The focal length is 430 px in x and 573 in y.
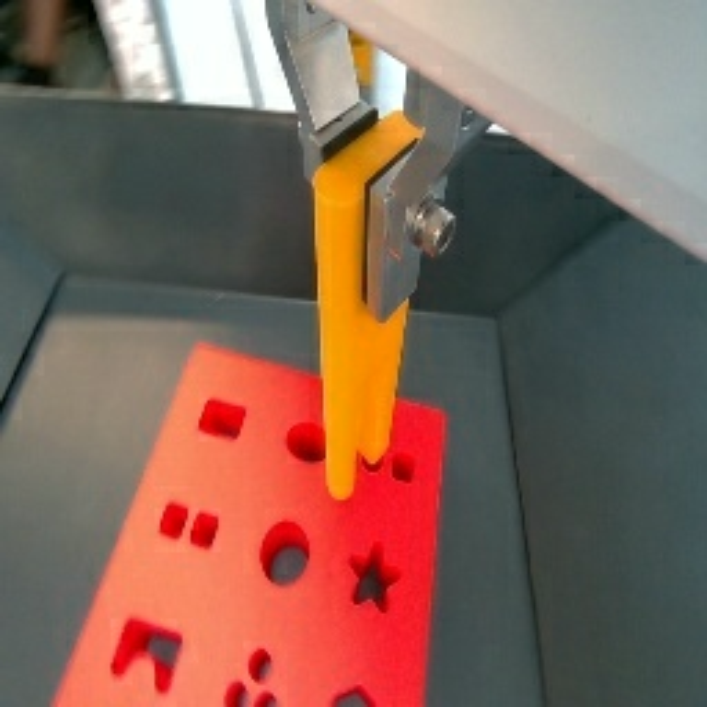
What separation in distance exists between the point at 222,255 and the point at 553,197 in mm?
333

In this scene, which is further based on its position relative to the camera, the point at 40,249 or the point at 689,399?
the point at 40,249

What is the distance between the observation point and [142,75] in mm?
419

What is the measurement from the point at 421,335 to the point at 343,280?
1.104 ft

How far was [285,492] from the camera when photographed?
13.18 inches

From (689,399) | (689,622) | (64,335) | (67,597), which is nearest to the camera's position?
(689,622)

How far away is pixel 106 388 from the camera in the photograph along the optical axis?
16.70 inches

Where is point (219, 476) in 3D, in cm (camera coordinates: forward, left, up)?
(33.8, 9.9, -7.3)

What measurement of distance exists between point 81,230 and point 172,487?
0.843 ft

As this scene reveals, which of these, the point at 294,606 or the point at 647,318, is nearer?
the point at 294,606

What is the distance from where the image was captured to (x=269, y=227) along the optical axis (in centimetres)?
43.9

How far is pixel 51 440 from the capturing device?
39.9 cm

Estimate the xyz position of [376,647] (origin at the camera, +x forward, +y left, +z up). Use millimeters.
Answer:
(290, -21, -150)

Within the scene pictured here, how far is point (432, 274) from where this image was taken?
456mm

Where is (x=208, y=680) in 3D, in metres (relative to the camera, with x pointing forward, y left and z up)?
(0.278, 0.089, -0.160)

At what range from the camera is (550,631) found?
13.02 inches

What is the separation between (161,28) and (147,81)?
4.0 centimetres

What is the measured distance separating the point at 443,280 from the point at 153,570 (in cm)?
33.5

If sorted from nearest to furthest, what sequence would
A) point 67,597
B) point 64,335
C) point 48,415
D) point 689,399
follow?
point 689,399 < point 67,597 < point 48,415 < point 64,335

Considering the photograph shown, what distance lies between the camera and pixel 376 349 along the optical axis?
173 millimetres

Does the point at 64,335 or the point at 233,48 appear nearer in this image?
the point at 233,48

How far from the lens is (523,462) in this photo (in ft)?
1.301

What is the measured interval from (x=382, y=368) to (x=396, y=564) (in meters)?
0.172
